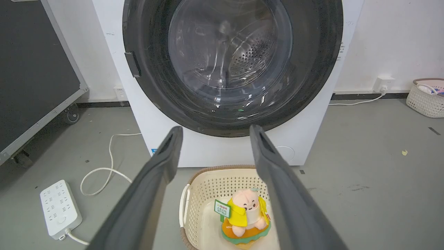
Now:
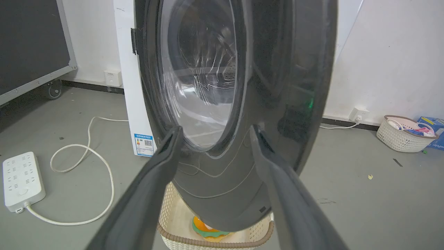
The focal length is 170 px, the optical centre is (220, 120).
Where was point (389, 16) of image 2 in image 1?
out of view
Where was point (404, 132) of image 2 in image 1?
[438, 96]
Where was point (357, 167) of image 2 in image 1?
[389, 143]
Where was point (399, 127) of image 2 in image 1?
[431, 91]
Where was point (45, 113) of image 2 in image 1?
[68, 138]
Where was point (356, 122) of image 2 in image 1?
[382, 92]
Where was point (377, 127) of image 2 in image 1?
[406, 94]
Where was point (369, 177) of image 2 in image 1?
[404, 152]
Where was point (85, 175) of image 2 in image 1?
[114, 195]
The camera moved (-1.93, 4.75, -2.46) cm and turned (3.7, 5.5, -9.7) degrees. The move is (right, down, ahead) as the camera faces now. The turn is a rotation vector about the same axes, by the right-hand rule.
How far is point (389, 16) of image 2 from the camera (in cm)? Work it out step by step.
In image 1: out of view, so can't triangulate
Depth ≈ 83.0 cm
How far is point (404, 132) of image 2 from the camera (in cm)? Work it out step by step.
In image 1: (438, 96)
Lens distortion: too large to triangulate
Depth ≈ 97.6 cm
